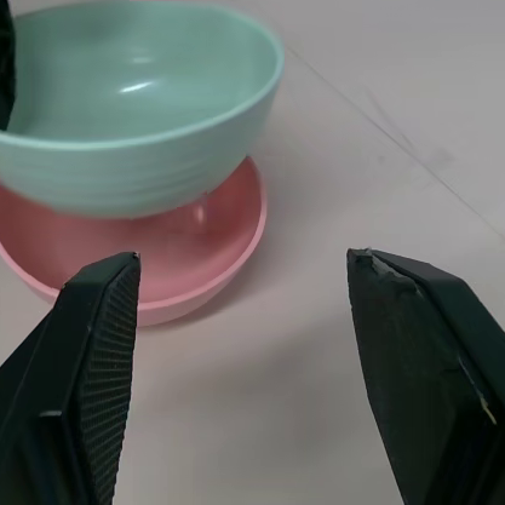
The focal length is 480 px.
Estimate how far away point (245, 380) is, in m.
0.233
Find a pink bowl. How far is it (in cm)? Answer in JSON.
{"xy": [191, 247], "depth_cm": 26.6}
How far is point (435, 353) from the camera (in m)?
0.064
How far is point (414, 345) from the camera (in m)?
0.070
